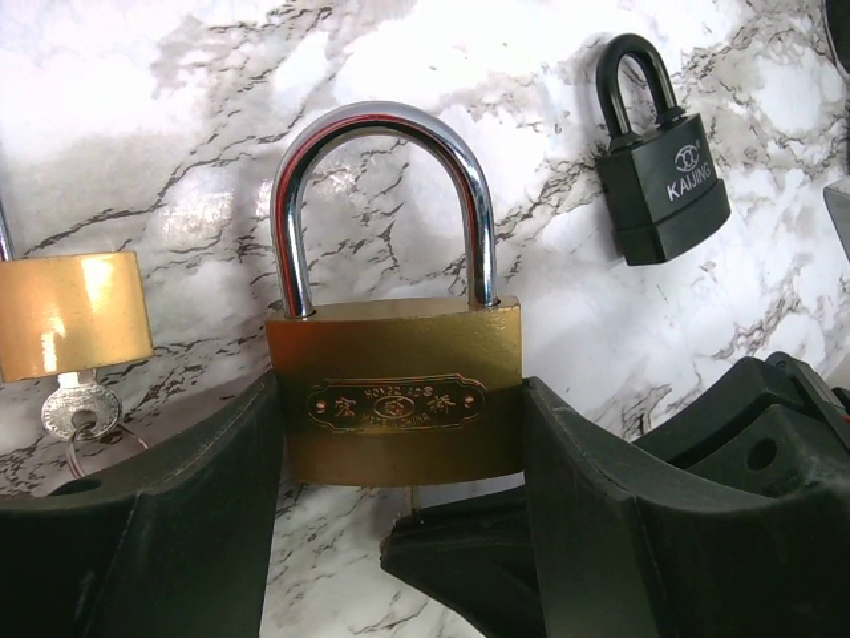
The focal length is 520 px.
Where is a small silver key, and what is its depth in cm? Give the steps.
Pixel: (84, 406)
Edge pixels: (79, 373), (83, 439)
Span in pixels = sqrt((83 - 79)^2 + (439 - 373)^2) = 66 px
Actual span: about 1.6 cm
Depth = focal length * actual span / span in pixels = 520 * 1.6 / 66 = 12.6 cm
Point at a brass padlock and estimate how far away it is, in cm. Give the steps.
Pixel: (403, 391)
Edge pixels: (393, 103), (393, 485)
Span in pixels = 485 - 103 = 382 px
Actual span: about 9.8 cm
Depth = focal length * actual span / span in pixels = 520 * 9.8 / 382 = 13.3 cm
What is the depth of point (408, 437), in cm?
13.9
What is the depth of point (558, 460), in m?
0.100
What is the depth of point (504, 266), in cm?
19.7
